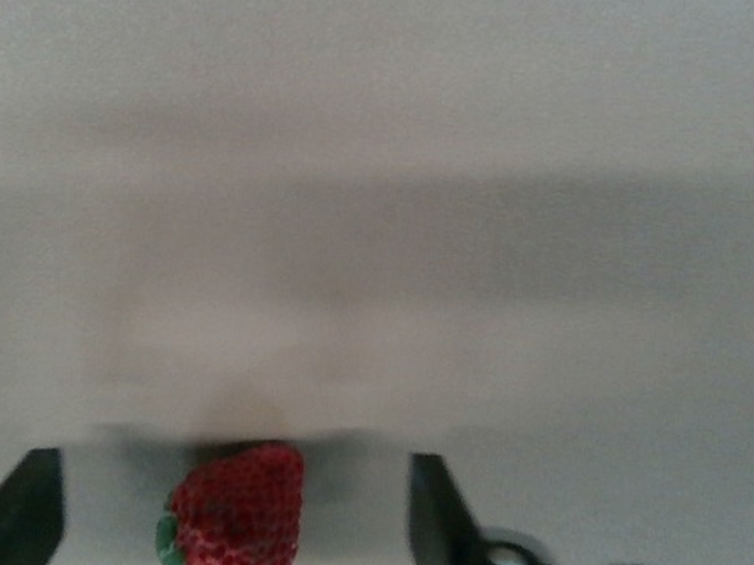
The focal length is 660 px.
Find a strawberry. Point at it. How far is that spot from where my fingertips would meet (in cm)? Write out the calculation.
Where the fingertips would meet: pixel (241, 473), depth ≈ 16.4 cm
Strawberry: pixel (230, 527), depth ≈ 15.0 cm
Ahead = object depth − fingertip depth = 15.0 − 16.4 = -1.4 cm
Right of the fingertips ≈ -0.2 cm
Down from the fingertips ≈ 0.8 cm
Straight-line distance = √(ahead² + right² + down²) = √((-1.4)² + (-0.2)² + 0.8²) = 1.6 cm
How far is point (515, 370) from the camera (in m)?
0.162
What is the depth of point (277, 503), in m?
0.156
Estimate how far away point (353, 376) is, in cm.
16.3
